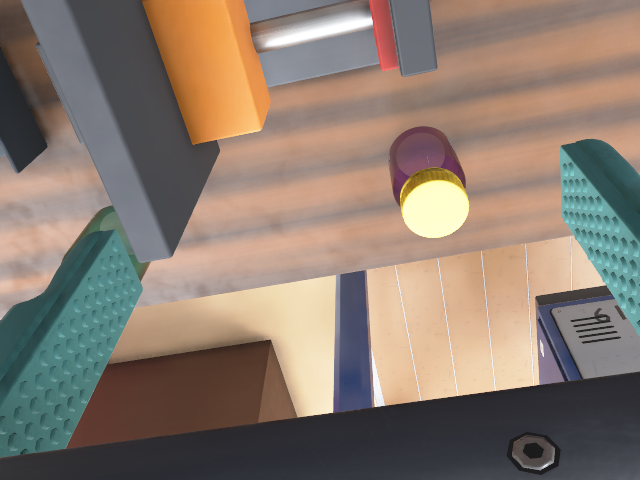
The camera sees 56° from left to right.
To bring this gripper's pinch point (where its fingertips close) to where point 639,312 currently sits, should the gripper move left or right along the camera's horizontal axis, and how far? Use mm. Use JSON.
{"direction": "right", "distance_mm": 53}

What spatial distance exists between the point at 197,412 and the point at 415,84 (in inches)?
43.87

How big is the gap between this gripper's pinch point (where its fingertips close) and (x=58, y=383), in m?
0.073

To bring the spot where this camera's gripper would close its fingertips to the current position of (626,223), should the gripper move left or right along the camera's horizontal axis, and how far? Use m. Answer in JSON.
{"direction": "right", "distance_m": 0.051}

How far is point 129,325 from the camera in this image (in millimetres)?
1534

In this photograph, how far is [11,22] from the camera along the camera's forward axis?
434mm

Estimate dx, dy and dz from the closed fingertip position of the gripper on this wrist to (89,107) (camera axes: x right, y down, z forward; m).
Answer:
(-0.098, -0.050, 0.093)

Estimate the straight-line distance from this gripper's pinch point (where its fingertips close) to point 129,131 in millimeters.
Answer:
143

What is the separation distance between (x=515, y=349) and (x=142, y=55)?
1.204 m

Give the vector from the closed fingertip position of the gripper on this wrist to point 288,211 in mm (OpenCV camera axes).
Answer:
(-30, -20, 354)

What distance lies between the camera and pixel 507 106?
453mm

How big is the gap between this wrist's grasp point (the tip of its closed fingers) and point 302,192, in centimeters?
34.6

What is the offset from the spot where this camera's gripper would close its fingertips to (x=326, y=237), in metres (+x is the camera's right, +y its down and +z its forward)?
(0.002, 0.002, 0.365)

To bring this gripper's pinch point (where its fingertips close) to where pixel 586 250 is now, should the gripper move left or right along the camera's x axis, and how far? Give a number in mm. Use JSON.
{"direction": "right", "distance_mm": 56}

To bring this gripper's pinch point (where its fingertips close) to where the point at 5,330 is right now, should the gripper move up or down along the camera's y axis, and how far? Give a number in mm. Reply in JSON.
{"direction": "down", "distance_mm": 23}

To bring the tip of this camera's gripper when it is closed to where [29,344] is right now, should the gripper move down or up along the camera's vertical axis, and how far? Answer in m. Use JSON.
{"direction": "down", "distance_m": 0.025}

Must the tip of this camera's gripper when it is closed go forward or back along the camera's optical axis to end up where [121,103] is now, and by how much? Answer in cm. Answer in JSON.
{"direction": "forward", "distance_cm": 10.3}

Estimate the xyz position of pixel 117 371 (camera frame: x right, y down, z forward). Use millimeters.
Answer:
(-530, 344, 1568)

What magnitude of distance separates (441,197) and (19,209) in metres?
0.358

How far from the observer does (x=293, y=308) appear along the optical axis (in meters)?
1.489
